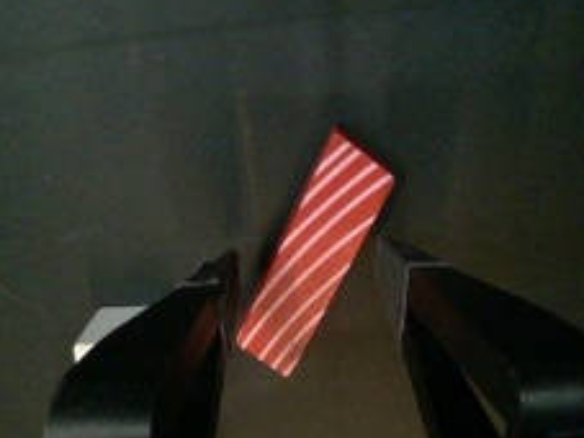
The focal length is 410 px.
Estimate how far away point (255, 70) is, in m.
0.132
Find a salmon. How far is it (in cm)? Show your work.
Position in the image: (317, 251)
Edge pixels: (280, 237), (345, 270)
Span in the image = sqrt((345 - 280)^2 + (270 - 237)^2) = 73 px
Physical span: about 2.4 cm
Depth = focal length * physical span / span in the image = 410 * 2.4 / 73 = 13.5 cm
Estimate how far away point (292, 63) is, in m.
0.130
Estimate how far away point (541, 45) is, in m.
0.121
